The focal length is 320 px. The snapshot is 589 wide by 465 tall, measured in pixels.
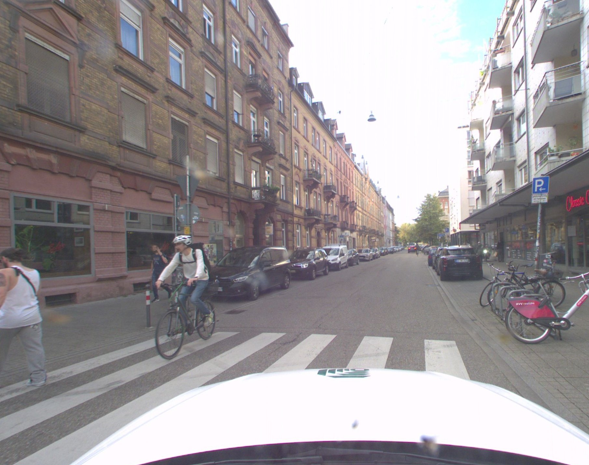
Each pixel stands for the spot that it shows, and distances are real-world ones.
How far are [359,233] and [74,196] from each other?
1914 inches

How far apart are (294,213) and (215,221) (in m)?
11.2

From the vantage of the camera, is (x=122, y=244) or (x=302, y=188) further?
(x=302, y=188)

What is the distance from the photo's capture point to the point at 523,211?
1733cm

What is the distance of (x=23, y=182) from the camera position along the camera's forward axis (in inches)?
376

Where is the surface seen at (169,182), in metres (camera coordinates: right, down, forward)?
(-5.09, -2.04, 14.29)

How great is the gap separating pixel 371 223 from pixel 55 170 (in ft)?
217

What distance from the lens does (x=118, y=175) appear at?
1217 centimetres

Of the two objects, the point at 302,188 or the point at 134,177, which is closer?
the point at 134,177

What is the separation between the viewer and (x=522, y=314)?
14.4ft

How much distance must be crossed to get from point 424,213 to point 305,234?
44266 mm

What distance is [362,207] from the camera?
60696mm

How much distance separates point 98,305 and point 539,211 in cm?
1916

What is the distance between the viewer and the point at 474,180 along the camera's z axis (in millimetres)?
25245

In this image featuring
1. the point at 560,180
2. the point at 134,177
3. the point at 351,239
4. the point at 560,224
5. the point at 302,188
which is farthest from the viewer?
the point at 351,239

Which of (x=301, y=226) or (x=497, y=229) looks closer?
(x=497, y=229)

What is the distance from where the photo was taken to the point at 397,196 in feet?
130

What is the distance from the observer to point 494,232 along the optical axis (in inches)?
945

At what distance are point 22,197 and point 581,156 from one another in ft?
47.8

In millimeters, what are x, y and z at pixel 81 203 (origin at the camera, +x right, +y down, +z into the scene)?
(-6413, -849, 10838)

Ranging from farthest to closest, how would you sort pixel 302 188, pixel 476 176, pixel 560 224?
pixel 302 188 > pixel 476 176 > pixel 560 224

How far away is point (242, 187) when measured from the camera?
19655 mm

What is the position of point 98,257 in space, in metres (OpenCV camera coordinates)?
(-6.17, 0.82, 11.18)
